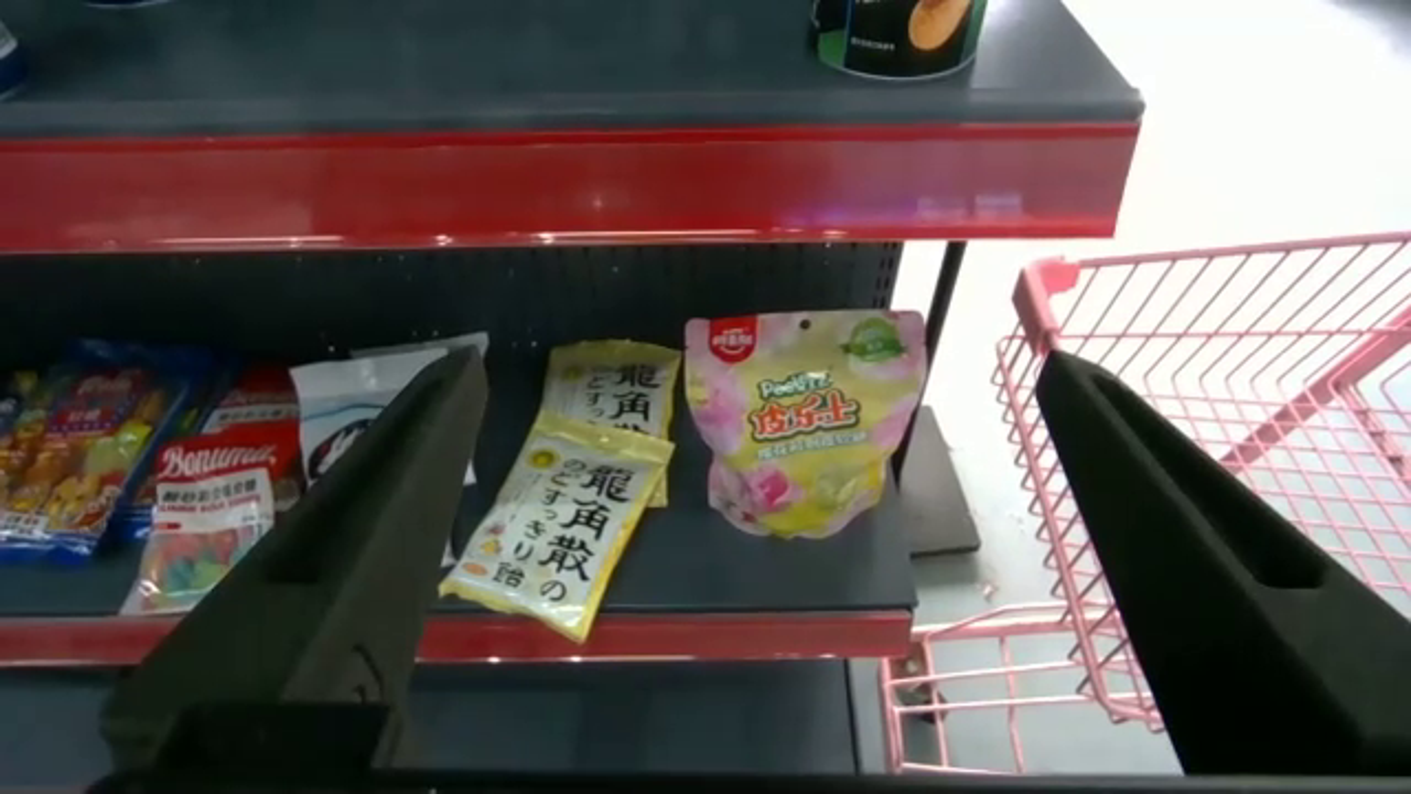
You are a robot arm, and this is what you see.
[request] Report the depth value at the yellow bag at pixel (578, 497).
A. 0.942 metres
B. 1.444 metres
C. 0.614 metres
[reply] C.
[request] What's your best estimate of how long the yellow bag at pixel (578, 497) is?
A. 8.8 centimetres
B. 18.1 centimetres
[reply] B.
